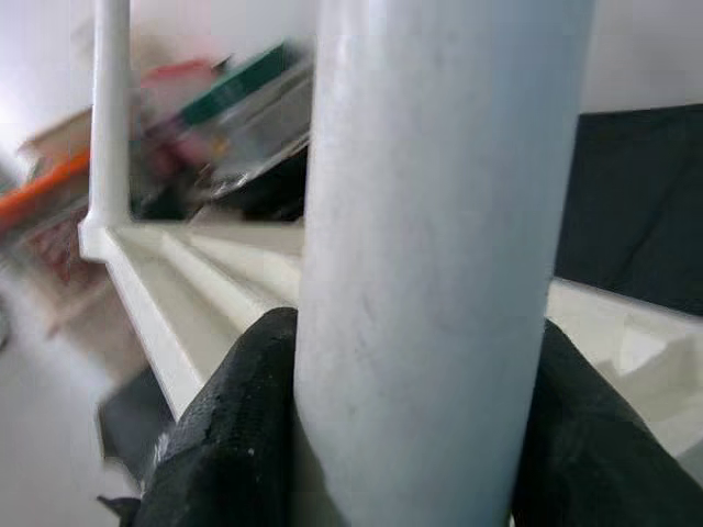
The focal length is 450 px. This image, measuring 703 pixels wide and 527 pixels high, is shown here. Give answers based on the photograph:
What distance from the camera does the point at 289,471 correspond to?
6.6cm

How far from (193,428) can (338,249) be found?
0.03 metres

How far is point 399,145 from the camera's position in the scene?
55 millimetres

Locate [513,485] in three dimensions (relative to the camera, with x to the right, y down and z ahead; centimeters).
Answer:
(2.3, 3.3, 6.6)

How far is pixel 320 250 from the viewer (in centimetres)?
6.2

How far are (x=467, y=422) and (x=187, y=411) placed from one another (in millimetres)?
39

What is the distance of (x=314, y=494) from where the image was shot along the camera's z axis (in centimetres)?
6.4

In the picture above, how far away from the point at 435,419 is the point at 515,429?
0.01 metres

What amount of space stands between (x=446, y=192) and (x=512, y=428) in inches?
1.35

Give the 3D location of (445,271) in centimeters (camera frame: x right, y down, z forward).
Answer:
(1.1, 0.1, 5.5)

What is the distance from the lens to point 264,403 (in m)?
0.06

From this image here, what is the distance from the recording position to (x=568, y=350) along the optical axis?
0.07 m

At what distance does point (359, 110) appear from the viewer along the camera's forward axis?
58 millimetres

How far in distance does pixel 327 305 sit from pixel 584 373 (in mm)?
40

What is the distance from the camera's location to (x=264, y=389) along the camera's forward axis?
0.07 m

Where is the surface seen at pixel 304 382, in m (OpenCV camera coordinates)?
(-0.008, 0.017, 0.065)

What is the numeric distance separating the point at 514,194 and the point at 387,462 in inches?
1.51

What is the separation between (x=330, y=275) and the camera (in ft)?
0.20
